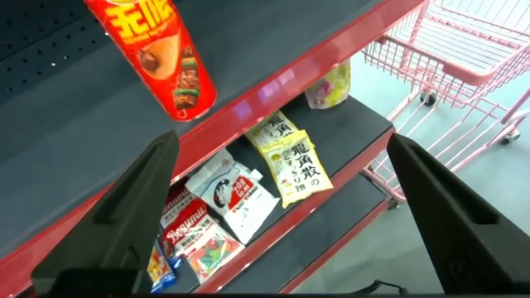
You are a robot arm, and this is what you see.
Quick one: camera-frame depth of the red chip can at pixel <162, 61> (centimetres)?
25.6 centimetres, roughly.

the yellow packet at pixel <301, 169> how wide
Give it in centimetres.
Just about 12.4 centimetres.

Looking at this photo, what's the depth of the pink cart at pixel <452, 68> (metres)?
It's 0.557 metres away.

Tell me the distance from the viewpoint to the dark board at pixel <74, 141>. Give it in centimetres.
That's 35.6 centimetres.

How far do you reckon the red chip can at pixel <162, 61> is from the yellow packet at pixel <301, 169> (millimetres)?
Roughly 500 millimetres in a straight line.

